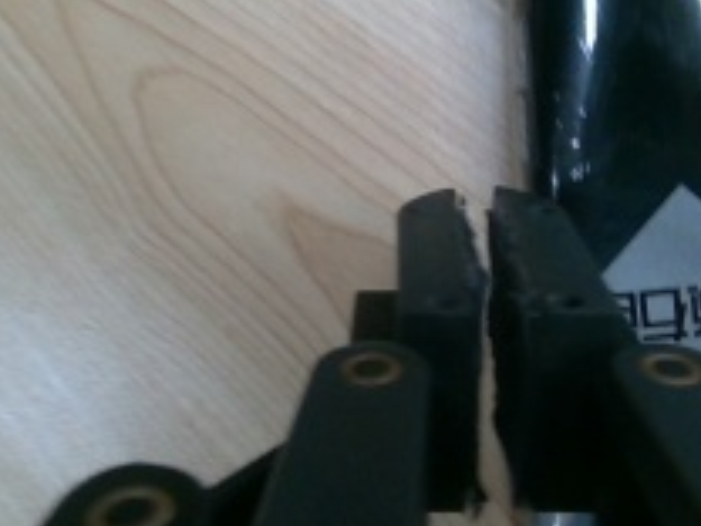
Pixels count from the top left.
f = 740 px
1. Estimate the camera's range to the glossy black packet at x=662, y=92. Tell me briefly.
Roughly 10.5 centimeters.
2. Checking: how far is the spot at x=358, y=52 from the glossy black packet at x=662, y=92? Tell me briefly.
Just about 6.2 centimeters.
3. How far does the spot at x=389, y=426 lie from the point of view of this shot? Tell me briefly.
Looks like 6.3 centimeters.
4. What is the distance between the camera and the spot at x=203, y=79? Tell me briefly.
Close to 15.0 centimeters.
